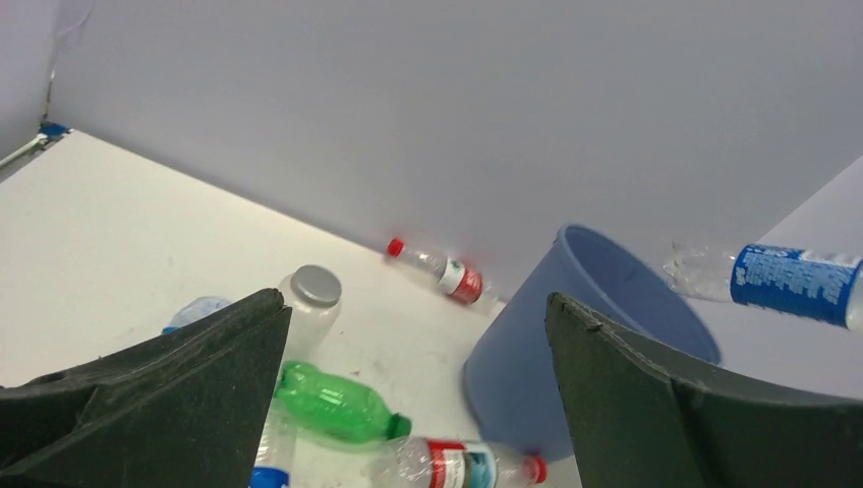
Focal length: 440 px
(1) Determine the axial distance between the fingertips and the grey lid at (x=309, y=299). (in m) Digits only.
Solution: 0.160
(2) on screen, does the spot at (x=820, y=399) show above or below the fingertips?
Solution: below
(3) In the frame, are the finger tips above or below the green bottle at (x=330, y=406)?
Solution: above
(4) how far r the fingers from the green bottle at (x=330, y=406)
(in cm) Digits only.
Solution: 35.4
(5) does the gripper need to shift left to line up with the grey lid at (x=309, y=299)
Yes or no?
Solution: yes
